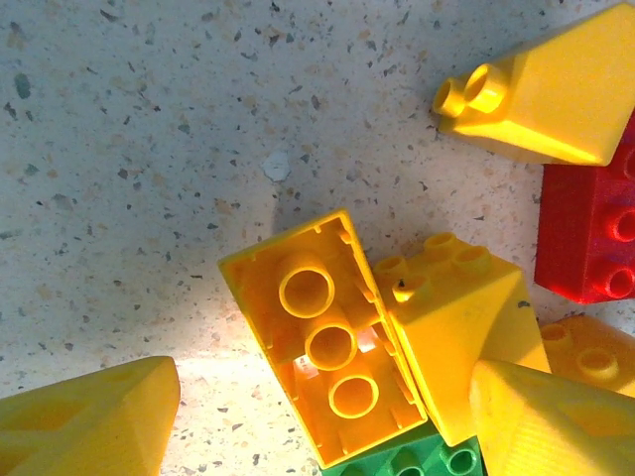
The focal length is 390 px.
What's the camera's distance to pixel <370, 50> in cm? Roughly is fine. 10 cm
Depth check: is pixel <42, 112> in front of pixel <236, 360> from the camera's point of view? Answer yes or no. yes
the depth at pixel <493, 232> in cm? Roughly is fine. 12 cm
What's the distance to pixel <274, 271> from the camera position in cm? Roughly is fine. 10 cm
